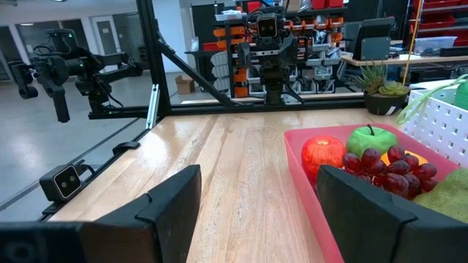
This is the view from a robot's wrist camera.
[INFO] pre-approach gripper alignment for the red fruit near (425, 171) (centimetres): 22.4 right and 9.3 down
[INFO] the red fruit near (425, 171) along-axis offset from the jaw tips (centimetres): 15.9
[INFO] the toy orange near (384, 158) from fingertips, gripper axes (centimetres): 19.5 right, 9.4 down and 19.7 forward
